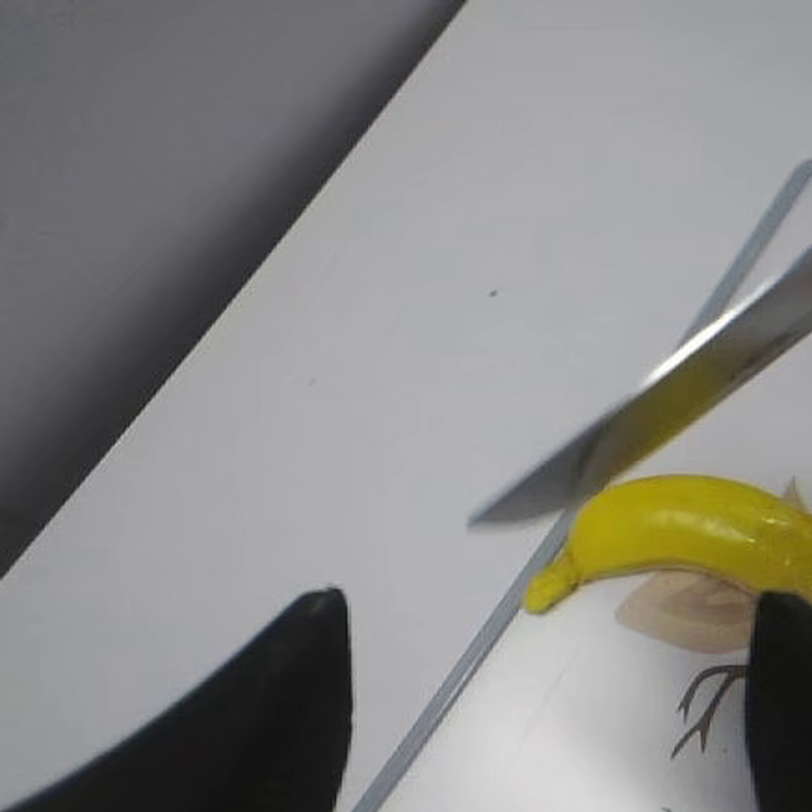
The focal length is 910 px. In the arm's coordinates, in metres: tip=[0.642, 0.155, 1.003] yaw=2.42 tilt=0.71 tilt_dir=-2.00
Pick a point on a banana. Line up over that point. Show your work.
Banana: pixel (712, 524)
Where the gripper would land: (687, 700)
Offset right in the image ~ 0.014 m
Offset up in the image ~ 0.057 m
Image right, in the arm's axes = (cos(yaw), sin(yaw)) = (cos(2.42), sin(2.42)) = (-0.751, 0.661)
Image up, in the arm's axes = (-sin(yaw), cos(yaw)) = (-0.661, -0.751)
Move = offset right * image right + offset up * image up = 0.014 * (-0.751, 0.661) + 0.057 * (-0.661, -0.751) = (-0.048, -0.034) m
Target = tip + move = (0.642, 0.155) + (-0.048, -0.034) = (0.594, 0.121) m
Distance to move = sqrt((-0.048)**2 + (-0.034)**2) = 0.059 m
Lined up to begin with (within 0.02 m)? 0.059 >= 0.02, so no
